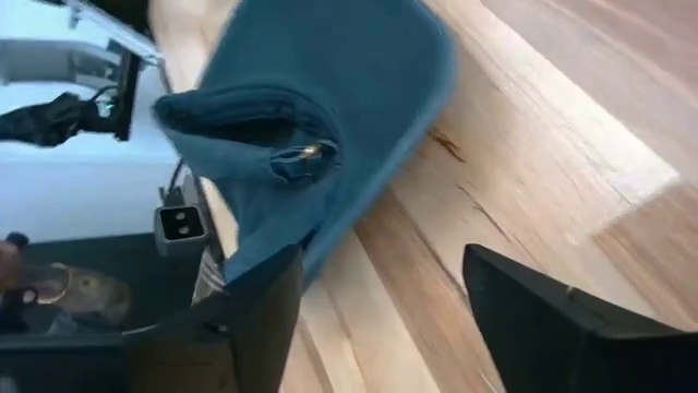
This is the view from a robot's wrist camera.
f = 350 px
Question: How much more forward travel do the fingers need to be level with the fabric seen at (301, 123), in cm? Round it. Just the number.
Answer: 14

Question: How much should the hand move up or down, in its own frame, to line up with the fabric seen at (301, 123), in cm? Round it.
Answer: up 2

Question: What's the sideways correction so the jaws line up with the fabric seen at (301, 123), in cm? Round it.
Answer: left 5

